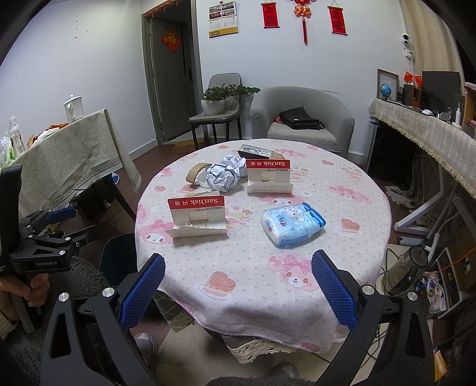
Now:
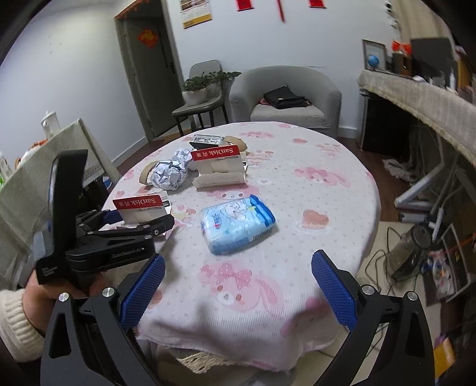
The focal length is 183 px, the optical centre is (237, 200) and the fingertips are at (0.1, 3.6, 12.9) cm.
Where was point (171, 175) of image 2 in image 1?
[228, 177]
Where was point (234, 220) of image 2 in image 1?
[296, 220]
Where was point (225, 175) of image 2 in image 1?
[278, 184]
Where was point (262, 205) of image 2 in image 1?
[314, 211]
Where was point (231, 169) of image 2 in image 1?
[280, 180]
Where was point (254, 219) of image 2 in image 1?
[311, 221]
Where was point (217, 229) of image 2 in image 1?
[284, 226]
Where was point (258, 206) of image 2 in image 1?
[312, 211]
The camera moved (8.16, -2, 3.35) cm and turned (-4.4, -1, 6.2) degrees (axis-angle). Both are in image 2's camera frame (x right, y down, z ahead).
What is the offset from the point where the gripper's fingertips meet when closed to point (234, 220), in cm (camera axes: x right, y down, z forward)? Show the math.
In image 1: (296, 220)
Lens distortion: small
Corrected for the turn = (296, 220) rotated by (4.4, 1, -6.2) degrees = (300, 199)
Parallax in x = 300 − 234 = 66 px
Pixels from centre = 300 − 237 = 63 px
Depth = (focal length × move right − pixels from centre × move ahead) / parallax = (183 × 8.16 − 63 × 3.35) / 66 = (1493.28 − 211.05) / 66 = 1282.23 / 66 = 19.4 cm
Right of the camera = (x − centre x) × depth / focal length = (234 − 237) × 19.4 / 183 = -0.3 cm
Down from the camera = (y − centre y) × depth / focal length = (220 − 200) × 19.4 / 183 = 2.1 cm
Offset = (right, down, depth) − fingertips = (-0.3, 2.1, 19.4) − (0.1, 3.6, 12.9) = (-0.4, -1.5, 6.5) cm
Would closing now pinch that exact spot? no
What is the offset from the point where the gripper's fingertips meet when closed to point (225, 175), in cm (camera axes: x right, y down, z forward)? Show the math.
In image 1: (278, 184)
Lens distortion: small
Corrected for the turn = (278, 184) rotated by (4.4, 1, -6.2) degrees = (279, 165)
Parallax in x = 279 − 225 = 54 px
Pixels from centre = 279 − 237 = 42 px
Depth = (focal length × move right − pixels from centre × move ahead) / parallax = (183 × 8.16 − 42 × 3.35) / 54 = (1493.28 − 140.7) / 54 = 1352.58 / 54 = 25.0 cm
Right of the camera = (x − centre x) × depth / focal length = (225 − 237) × 25.0 / 183 = -1.6 cm
Down from the camera = (y − centre y) × depth / focal length = (175 − 200) × 25.0 / 183 = -3.4 cm
Offset = (right, down, depth) − fingertips = (-1.6, -3.4, 25.0) − (0.1, 3.6, 12.9) = (-1.7, -7.0, 12.1) cm
Would closing now pinch that exact spot? no
